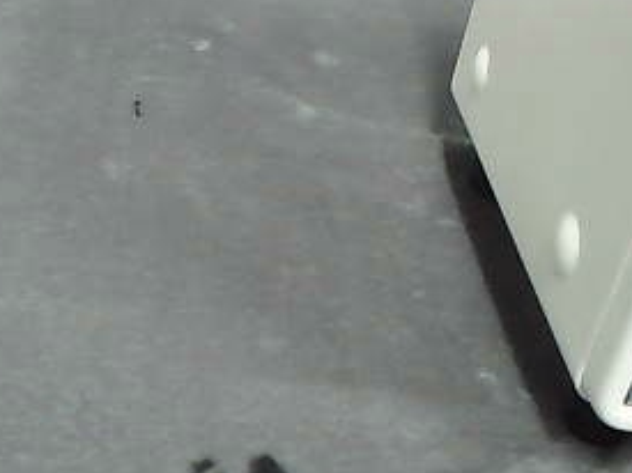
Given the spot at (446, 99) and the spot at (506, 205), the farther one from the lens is the spot at (446, 99).
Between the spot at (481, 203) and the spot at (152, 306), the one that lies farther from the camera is the spot at (481, 203).
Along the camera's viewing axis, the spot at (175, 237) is 0.381 meters out.
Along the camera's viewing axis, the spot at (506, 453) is 0.315 meters out.
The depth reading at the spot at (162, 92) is 0.483 meters.
